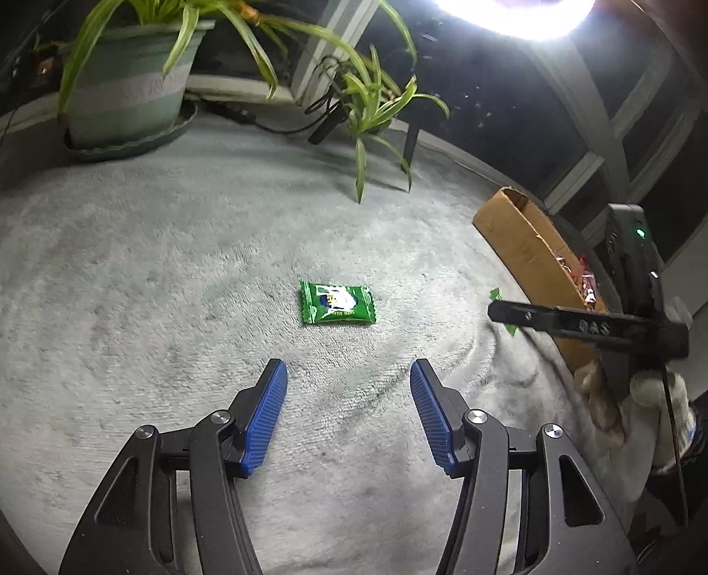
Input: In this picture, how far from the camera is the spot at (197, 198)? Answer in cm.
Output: ~16 centimetres
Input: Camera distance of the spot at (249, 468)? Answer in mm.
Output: ~62 millimetres
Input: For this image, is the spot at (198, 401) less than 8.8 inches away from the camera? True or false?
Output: True
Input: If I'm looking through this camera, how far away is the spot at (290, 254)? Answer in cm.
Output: ~17 centimetres
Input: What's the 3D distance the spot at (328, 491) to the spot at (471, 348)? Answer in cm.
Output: ~15 centimetres
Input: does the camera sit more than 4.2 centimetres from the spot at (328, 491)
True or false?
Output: True
